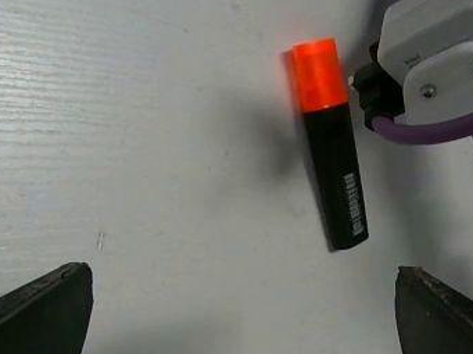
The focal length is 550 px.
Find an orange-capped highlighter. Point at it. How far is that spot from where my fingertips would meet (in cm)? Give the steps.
Where the fingertips would meet: pixel (240, 277), depth ≈ 14.9 cm
Orange-capped highlighter: pixel (321, 86), depth ≈ 26.4 cm
Ahead = object depth − fingertip depth = 26.4 − 14.9 = 11.5 cm
Right of the fingertips ≈ 3.5 cm
Down from the fingertips ≈ -8.0 cm
Total distance = √(ahead² + right² + down²) = √(11.5² + 3.5² + (-8.0)²) = 14.4 cm
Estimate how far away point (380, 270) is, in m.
0.314
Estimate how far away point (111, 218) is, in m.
0.210
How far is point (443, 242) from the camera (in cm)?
35.4
